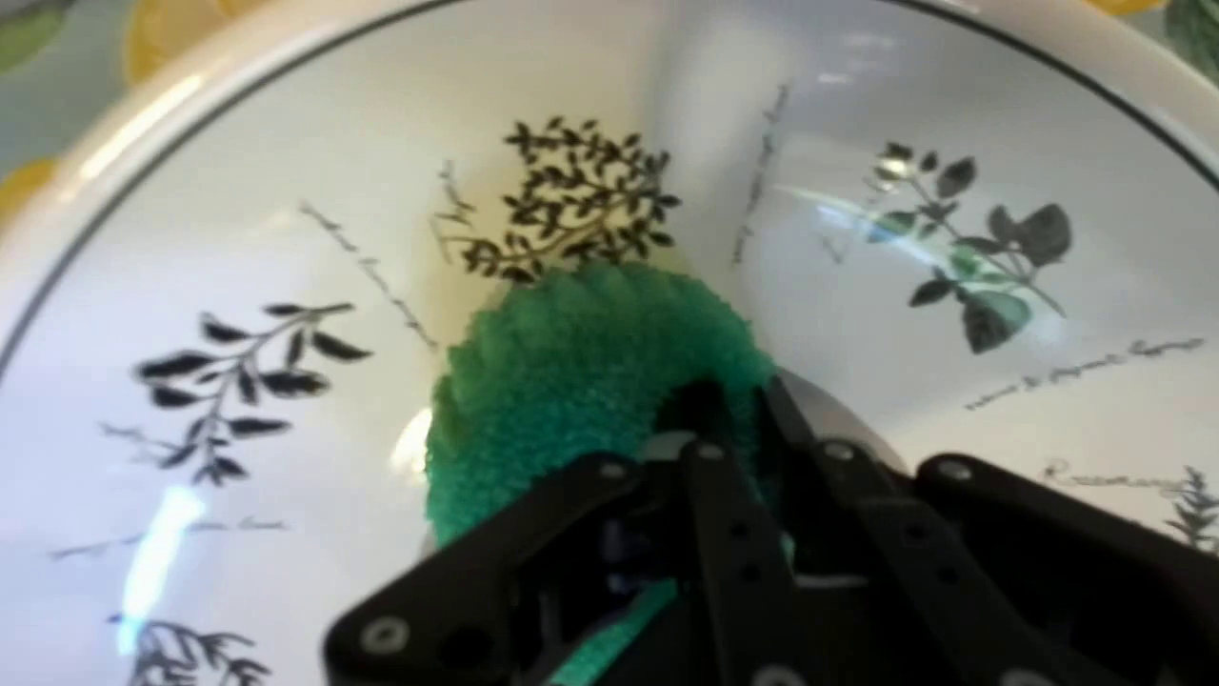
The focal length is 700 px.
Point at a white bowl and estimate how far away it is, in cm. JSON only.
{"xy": [264, 191], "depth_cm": 14.6}
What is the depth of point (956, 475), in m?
0.119
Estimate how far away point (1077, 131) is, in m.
0.139
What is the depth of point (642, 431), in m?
0.152
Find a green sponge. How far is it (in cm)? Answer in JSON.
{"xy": [569, 365], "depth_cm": 15.0}
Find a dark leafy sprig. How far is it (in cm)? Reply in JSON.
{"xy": [213, 382], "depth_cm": 16.9}
